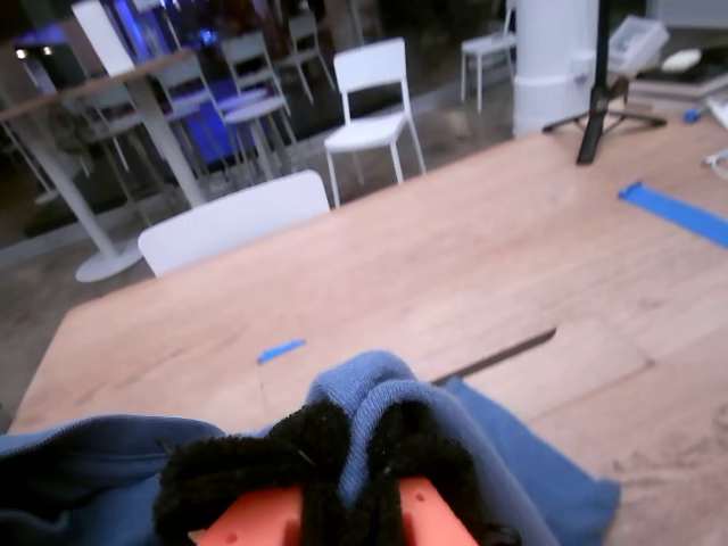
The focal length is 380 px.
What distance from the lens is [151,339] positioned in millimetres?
688

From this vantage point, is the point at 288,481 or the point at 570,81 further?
the point at 570,81

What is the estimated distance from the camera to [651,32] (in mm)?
2124

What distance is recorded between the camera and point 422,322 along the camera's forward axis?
0.536m

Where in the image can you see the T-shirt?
(499, 443)

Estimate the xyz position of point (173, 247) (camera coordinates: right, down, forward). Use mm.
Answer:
(-373, -58, 914)

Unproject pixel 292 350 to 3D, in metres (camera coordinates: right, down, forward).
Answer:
(-0.057, 0.116, 0.565)

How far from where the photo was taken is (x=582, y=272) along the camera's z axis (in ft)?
1.716

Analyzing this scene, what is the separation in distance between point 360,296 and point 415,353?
158mm

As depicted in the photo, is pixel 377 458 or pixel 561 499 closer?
pixel 377 458

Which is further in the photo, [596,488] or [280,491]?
[596,488]

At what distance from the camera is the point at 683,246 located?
0.509 m

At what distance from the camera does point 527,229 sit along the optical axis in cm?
63.8

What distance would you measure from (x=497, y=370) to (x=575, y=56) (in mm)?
2447

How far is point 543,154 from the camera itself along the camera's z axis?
835 mm

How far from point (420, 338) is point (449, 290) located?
10.2 cm

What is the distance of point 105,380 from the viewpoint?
62.9cm

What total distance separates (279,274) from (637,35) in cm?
273.9
